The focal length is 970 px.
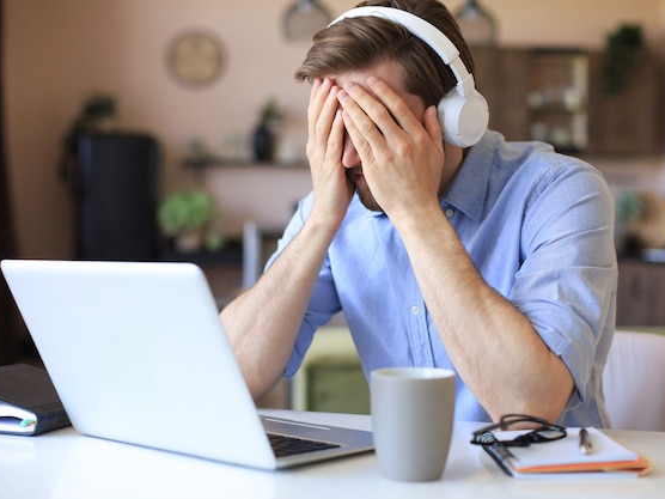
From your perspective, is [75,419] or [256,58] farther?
[256,58]

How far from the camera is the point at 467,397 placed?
1494mm

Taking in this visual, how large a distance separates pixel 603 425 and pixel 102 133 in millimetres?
5330

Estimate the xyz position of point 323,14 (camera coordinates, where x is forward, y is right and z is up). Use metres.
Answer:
(4.84, -0.04, 1.16)

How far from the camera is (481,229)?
152 centimetres

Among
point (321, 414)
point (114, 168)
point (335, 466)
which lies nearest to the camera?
point (335, 466)

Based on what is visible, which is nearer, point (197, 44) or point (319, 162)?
point (319, 162)

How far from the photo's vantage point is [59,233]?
6.70 m

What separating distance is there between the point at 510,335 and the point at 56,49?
6.02 m

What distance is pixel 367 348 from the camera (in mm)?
1632

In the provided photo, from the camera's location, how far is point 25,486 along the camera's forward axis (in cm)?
95

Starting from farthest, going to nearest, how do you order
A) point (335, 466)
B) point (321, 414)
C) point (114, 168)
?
1. point (114, 168)
2. point (321, 414)
3. point (335, 466)

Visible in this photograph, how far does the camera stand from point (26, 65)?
6580mm

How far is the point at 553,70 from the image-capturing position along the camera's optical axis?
7107mm

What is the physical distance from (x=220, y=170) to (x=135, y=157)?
756 millimetres

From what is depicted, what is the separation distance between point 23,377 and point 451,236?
0.62 meters

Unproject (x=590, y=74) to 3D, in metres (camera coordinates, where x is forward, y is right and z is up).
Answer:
(7.00, 1.85, 1.26)

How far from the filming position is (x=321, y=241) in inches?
59.7

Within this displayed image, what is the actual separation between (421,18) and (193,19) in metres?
5.60

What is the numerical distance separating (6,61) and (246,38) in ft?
5.33

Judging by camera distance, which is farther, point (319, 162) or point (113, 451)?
point (319, 162)

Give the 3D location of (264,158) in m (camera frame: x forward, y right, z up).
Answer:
(6.79, -0.47, 0.63)

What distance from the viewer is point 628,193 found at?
6783mm
